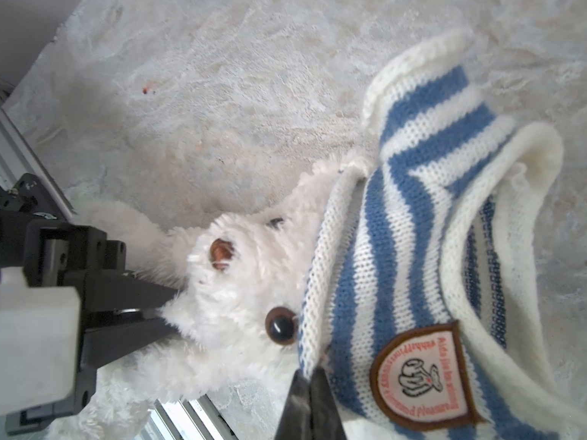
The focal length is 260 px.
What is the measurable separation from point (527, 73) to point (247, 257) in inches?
12.66

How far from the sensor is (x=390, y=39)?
29.1cm

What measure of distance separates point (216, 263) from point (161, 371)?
96 millimetres

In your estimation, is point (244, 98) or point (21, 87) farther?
point (21, 87)

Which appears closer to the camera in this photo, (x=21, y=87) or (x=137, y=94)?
(x=137, y=94)

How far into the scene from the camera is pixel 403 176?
90mm

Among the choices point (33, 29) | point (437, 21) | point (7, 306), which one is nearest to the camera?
point (7, 306)

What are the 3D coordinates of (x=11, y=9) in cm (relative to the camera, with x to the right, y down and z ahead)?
(-43.1, -30.3, 43.9)

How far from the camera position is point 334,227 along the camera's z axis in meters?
0.100

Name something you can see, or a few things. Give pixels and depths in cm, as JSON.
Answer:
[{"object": "blue-and-white striped shirt", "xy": [418, 260], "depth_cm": 8.9}]

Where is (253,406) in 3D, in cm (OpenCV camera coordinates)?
(-4.2, 18.9, 26.7)

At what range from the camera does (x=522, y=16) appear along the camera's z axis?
26.0cm

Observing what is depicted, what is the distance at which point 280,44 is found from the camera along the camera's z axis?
326mm

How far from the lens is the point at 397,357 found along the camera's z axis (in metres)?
0.082

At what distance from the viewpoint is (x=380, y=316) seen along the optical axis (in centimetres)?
8.7

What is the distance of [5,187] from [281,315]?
0.529m

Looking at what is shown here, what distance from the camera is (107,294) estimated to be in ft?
0.469
